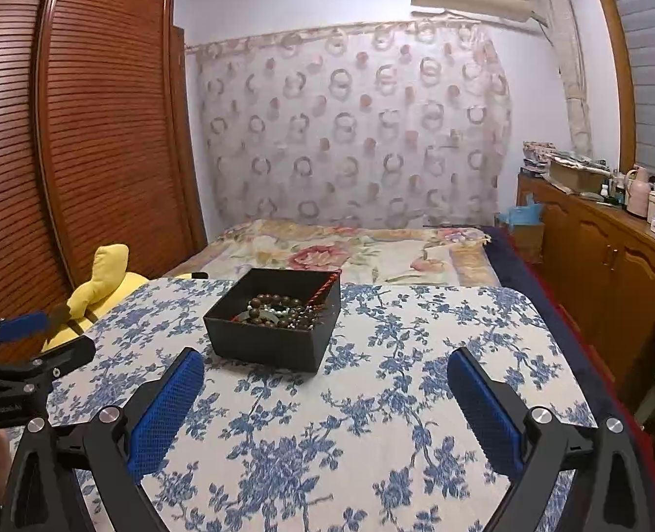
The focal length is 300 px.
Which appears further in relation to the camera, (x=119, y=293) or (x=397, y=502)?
(x=119, y=293)

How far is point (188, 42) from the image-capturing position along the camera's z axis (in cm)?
178.9

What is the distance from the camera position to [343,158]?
2.055 meters

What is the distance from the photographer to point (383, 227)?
2.222m

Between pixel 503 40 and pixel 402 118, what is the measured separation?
3.507 ft

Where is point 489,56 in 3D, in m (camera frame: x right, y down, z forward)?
(1.153, -1.491, 1.521)

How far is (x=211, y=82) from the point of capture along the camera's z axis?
6.272 feet

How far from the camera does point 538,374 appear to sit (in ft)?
0.832

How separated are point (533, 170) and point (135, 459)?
2.323 metres

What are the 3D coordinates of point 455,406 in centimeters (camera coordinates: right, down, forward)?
(12.0, 13.2, 24.3)

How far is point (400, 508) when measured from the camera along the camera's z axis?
0.532ft

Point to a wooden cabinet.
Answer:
(621,261)

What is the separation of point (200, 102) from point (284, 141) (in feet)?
2.596

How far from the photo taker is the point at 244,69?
1848mm

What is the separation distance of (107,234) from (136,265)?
196 mm

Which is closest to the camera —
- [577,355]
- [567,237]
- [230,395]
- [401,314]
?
[230,395]

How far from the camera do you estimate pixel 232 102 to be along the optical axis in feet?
6.454

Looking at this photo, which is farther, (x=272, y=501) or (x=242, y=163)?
(x=242, y=163)
